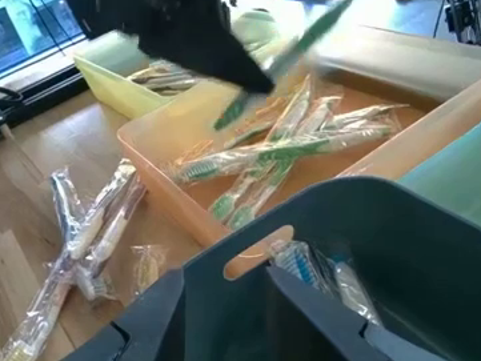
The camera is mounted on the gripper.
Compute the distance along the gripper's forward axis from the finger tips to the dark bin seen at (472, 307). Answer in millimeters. 81 mm.
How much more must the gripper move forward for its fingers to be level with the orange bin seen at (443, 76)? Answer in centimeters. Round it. 28 cm.
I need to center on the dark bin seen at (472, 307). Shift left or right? Right.
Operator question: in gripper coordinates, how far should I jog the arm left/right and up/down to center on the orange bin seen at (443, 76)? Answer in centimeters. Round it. Right 20 cm, up 3 cm.
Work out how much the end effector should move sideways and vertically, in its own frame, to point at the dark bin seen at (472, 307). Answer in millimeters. Right 126 mm, down 62 mm.
